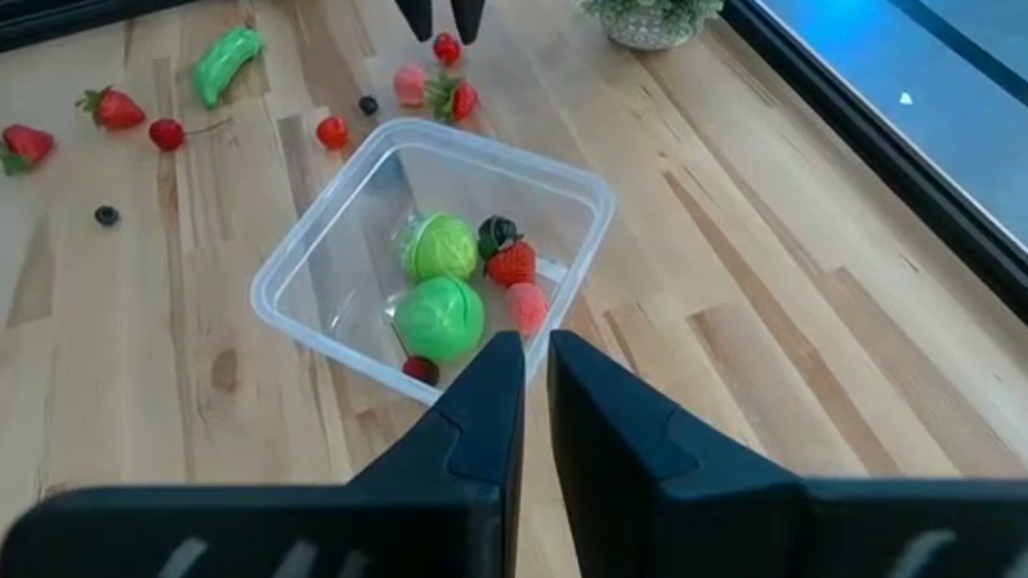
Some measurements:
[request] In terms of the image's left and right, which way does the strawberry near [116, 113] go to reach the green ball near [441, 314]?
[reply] right
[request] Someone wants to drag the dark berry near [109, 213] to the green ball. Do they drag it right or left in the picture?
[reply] right
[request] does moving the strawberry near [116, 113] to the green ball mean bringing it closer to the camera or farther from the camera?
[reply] closer
